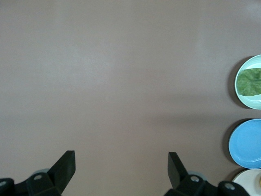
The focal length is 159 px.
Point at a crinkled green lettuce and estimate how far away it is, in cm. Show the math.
Location: (249, 81)
Edge pixels: (248, 69), (248, 96)
Apparent size = 96 - 69 = 27 px
Real size ≈ 10.0 cm
Depth = focal length × real size / apparent size = 159 × 10.0 / 27 = 58.9 cm
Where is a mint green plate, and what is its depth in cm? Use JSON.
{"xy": [252, 103], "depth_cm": 59.0}
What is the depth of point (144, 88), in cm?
59.8
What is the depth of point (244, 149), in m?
0.611
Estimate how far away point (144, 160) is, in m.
0.635
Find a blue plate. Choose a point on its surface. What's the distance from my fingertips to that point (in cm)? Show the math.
Where the fingertips would meet: at (121, 159), depth ≈ 16.4 cm
Blue plate: at (246, 143), depth ≈ 60.8 cm
Ahead = object depth - fingertip depth = 60.8 - 16.4 = 44.4 cm
Right of the fingertips ≈ 45.6 cm
Down from the fingertips ≈ 10.6 cm
Total distance = √(ahead² + right² + down²) = √(44.4² + 45.6² + 10.6²) = 64.5 cm
